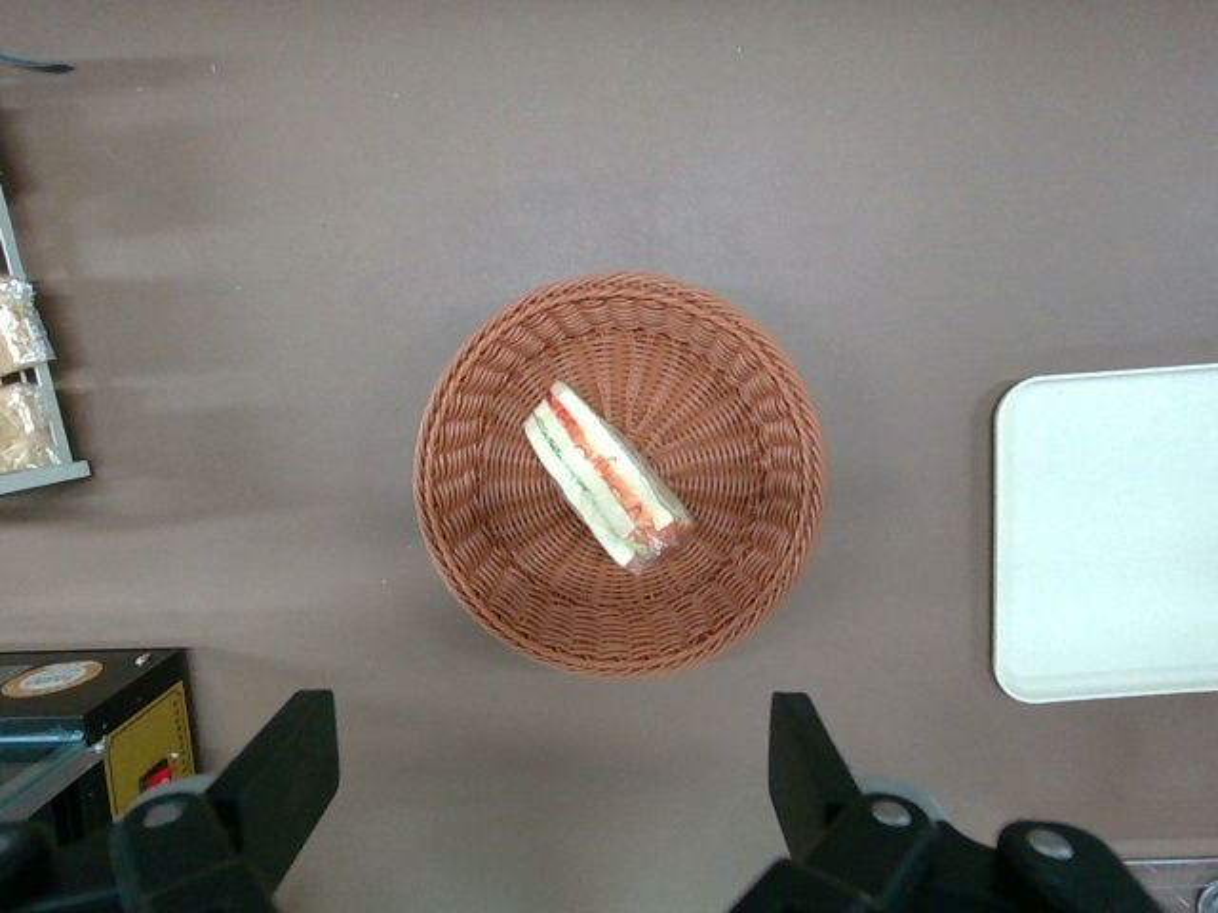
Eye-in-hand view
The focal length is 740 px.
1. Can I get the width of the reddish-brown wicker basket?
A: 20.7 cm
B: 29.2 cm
B
